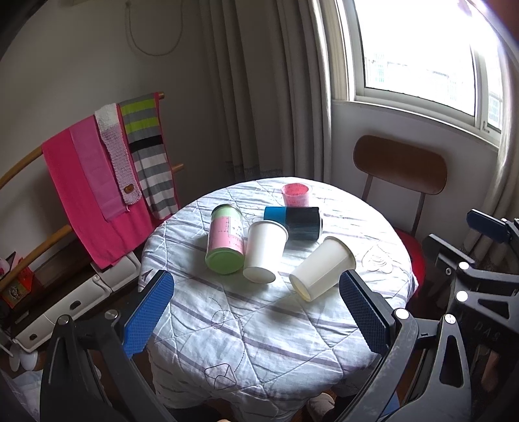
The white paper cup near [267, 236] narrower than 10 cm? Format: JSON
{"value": true}
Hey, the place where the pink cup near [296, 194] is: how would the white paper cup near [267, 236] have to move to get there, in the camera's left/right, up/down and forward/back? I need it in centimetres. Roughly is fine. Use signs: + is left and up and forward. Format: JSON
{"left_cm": -7, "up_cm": 8, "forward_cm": 12}
